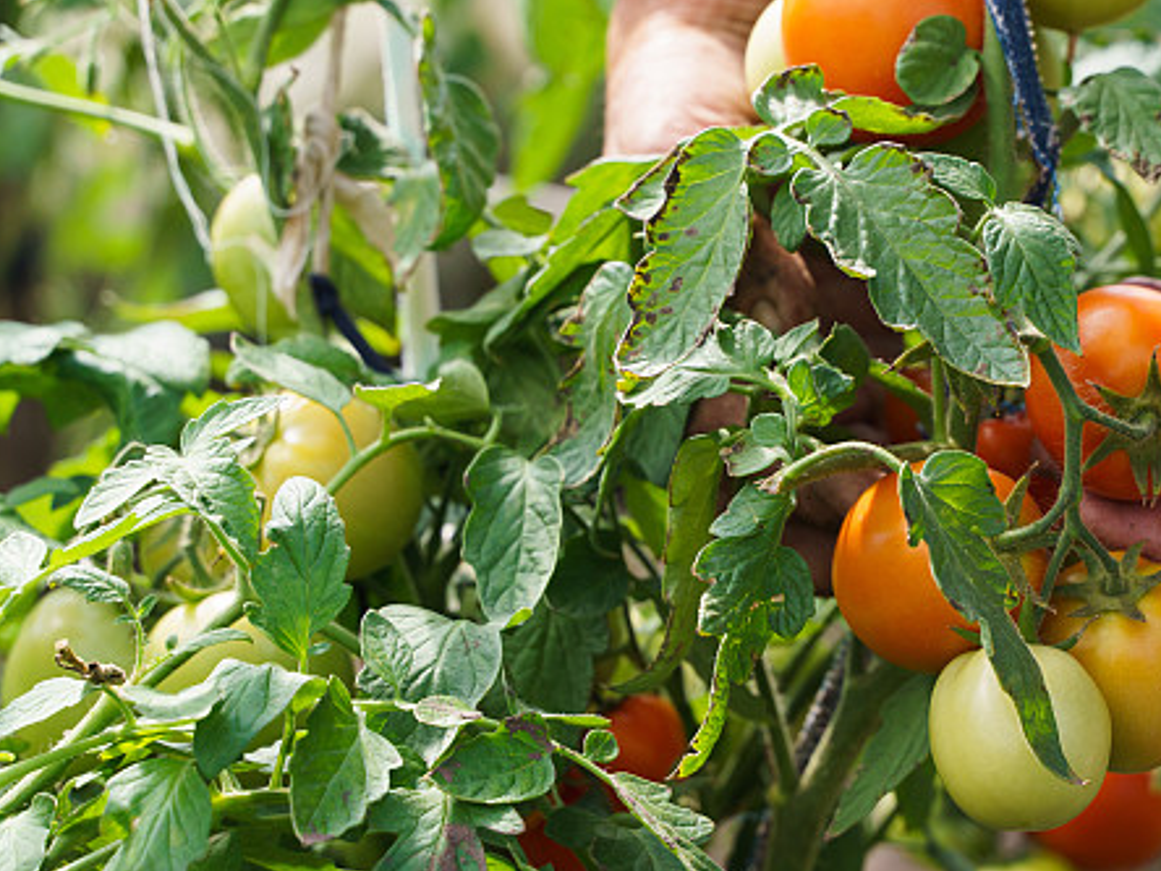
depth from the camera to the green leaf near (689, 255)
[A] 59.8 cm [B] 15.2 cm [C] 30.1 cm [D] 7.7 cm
[A]
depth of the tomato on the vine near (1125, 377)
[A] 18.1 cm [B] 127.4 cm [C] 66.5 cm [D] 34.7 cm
[C]
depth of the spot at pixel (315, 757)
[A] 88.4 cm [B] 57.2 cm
[B]
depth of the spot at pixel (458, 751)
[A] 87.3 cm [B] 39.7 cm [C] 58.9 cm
[C]
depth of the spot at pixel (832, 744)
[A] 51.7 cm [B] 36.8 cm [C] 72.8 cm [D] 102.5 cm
[C]
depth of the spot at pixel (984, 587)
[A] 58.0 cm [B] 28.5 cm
[A]
